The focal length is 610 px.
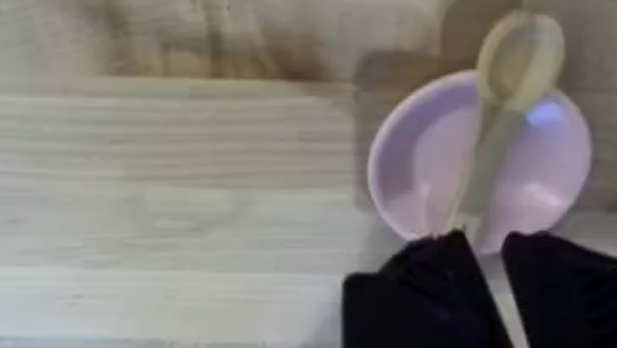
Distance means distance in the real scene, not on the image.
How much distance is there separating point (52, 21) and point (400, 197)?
0.436 feet

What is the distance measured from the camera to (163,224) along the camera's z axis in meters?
0.252

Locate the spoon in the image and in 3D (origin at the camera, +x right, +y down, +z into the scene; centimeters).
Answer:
[511, 96], at (6.5, -2.5, 19.3)

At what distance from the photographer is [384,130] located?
21.0cm

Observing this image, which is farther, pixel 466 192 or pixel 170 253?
pixel 170 253

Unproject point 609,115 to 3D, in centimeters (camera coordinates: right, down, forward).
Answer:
(10.8, -2.1, 21.4)

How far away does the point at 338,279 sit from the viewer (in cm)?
26.4

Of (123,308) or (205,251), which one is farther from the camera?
(123,308)

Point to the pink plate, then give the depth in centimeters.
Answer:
(427, 153), 22.0 centimeters

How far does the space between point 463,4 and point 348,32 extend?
1.48 inches

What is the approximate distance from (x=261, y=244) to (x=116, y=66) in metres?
0.090

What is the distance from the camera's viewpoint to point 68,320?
0.938ft

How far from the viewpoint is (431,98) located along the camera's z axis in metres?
0.203

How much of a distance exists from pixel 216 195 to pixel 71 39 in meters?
0.075

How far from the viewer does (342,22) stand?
0.201m

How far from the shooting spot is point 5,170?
0.790 feet

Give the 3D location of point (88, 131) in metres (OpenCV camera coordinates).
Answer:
(-0.080, -0.015, 0.229)

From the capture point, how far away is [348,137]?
0.737ft

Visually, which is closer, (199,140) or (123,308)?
(199,140)
